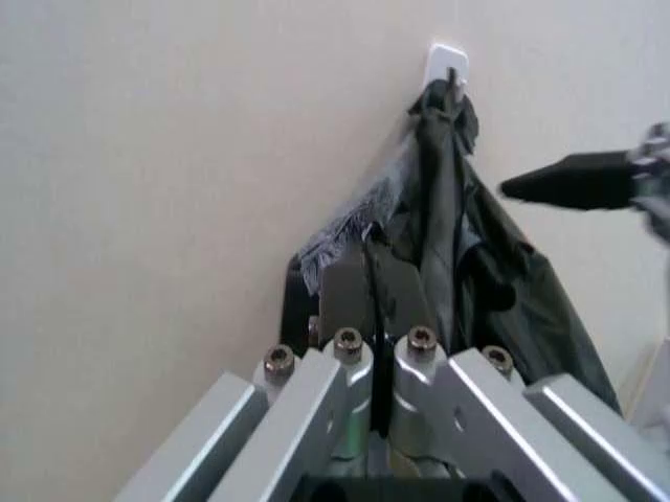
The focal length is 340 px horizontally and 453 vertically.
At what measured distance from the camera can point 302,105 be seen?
351mm

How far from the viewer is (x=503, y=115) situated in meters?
0.417

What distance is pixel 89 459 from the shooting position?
383 millimetres

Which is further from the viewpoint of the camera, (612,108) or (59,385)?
(612,108)

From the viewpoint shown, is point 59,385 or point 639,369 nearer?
point 59,385

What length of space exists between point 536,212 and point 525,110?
0.110 meters

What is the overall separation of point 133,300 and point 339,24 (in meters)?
0.302

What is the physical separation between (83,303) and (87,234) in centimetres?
5.6

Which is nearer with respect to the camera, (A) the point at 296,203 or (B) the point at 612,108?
(A) the point at 296,203

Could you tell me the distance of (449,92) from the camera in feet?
1.167

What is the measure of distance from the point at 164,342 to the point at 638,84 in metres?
0.654

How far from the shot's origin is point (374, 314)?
0.105 meters

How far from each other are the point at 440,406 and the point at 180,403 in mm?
392

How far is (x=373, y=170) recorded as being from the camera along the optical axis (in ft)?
1.279

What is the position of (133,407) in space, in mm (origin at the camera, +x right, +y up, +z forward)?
(-230, -132, 382)

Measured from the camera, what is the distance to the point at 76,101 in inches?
11.70

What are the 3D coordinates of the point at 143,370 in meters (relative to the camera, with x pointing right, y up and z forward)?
(-0.214, -0.099, 0.375)

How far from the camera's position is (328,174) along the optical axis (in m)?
0.377

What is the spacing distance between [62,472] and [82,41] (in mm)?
348

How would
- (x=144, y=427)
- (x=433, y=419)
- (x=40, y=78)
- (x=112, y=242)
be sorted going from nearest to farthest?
1. (x=433, y=419)
2. (x=40, y=78)
3. (x=112, y=242)
4. (x=144, y=427)

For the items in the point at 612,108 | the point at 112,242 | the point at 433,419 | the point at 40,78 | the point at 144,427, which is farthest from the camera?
the point at 612,108

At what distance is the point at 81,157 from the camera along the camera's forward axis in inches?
12.15

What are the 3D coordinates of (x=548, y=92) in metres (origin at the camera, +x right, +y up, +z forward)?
(0.268, 0.152, 0.426)
